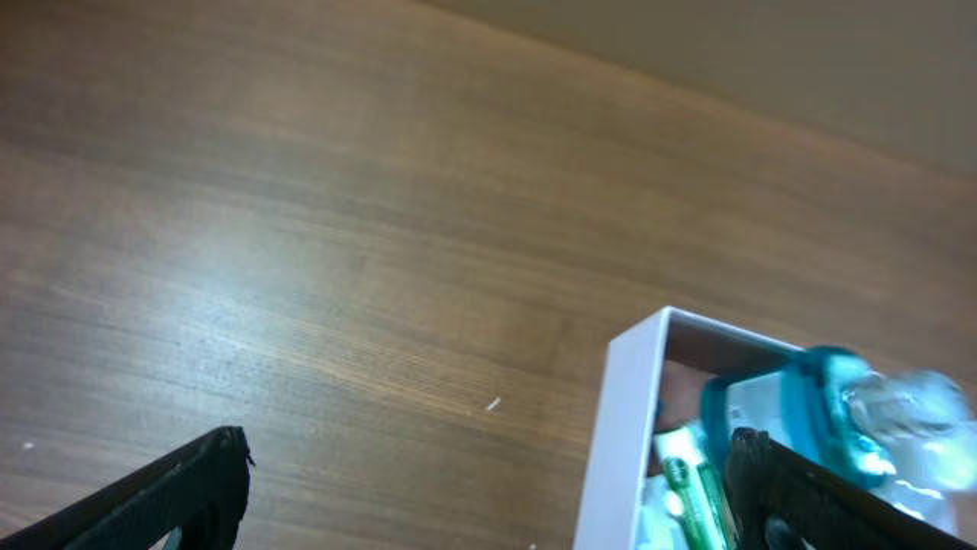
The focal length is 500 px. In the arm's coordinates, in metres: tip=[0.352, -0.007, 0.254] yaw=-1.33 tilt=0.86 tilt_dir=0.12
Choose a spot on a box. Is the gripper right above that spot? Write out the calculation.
Box: pixel (680, 349)
Going straight down, the gripper lands at: (430, 473)
Offset right in the image ≈ 0.179 m
Offset up in the image ≈ 0.087 m
Image right, in the arm's axes = (cos(yaw), sin(yaw)) = (cos(-1.33), sin(-1.33)) = (0.238, -0.971)
Image up, in the arm's axes = (-sin(yaw), cos(yaw)) = (0.971, 0.238)
Move = offset right × image right + offset up × image up = 0.179 × (0.238, -0.971) + 0.087 × (0.971, 0.238) = (0.127, -0.153) m
Target = tip + move = (0.352, -0.007) + (0.127, -0.153) = (0.479, -0.160) m
Length of the move = √(0.127² + (-0.153)²) = 0.199 m
Lined up (within 0.02 m)? 0.199 ≥ 0.02, so no
